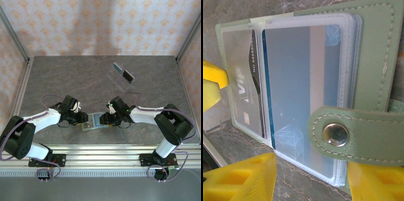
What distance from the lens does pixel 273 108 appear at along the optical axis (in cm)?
11.6

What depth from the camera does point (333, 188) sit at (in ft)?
0.362

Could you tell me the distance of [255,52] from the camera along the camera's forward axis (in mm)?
116

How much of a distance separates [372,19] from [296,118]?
6.5 centimetres

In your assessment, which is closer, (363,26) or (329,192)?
(363,26)

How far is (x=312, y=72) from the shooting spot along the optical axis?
82 mm

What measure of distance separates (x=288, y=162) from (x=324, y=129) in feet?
0.270

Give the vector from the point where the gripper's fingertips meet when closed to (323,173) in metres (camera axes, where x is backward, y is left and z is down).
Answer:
(-0.007, -0.007, 0.010)

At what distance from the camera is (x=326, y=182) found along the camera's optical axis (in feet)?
0.373

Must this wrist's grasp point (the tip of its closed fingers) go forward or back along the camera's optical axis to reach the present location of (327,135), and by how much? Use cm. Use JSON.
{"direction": "back", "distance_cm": 2.2}

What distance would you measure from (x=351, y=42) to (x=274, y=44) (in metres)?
0.049

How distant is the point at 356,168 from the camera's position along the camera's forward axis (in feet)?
0.250

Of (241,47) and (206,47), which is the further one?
(206,47)

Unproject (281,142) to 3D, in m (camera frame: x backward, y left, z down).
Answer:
(-0.121, 0.016, 0.030)

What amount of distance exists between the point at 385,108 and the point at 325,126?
2.7 cm

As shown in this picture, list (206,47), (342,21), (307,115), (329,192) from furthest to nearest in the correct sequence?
(206,47) > (329,192) > (307,115) > (342,21)

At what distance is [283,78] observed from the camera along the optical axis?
100 millimetres

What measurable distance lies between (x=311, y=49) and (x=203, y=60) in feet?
0.458

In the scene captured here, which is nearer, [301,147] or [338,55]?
[338,55]

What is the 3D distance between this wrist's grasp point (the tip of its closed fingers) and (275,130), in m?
0.040

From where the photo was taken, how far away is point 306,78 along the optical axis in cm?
8.6

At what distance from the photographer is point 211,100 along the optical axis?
12.5cm

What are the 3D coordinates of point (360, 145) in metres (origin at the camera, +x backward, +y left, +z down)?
(-0.065, -0.023, 0.018)

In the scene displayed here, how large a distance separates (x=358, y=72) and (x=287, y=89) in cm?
4.5

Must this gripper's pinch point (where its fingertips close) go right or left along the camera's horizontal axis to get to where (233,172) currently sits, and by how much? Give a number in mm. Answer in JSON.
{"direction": "left", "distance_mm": 35}

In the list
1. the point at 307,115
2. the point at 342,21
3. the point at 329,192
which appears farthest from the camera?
the point at 329,192

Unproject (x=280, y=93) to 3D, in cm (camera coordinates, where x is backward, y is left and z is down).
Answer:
(-10.6, 1.5, -0.4)
